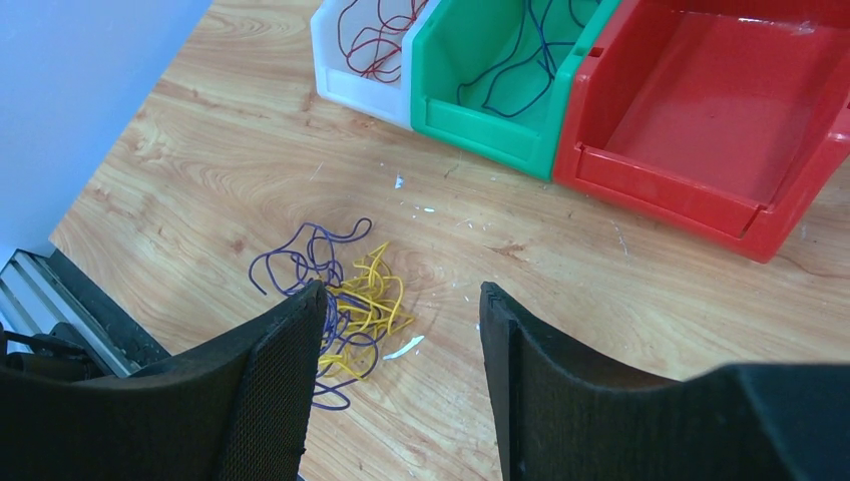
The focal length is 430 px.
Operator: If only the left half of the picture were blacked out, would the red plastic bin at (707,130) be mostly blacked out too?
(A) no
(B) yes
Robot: A
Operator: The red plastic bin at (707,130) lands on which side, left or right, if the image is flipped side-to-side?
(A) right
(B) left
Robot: B
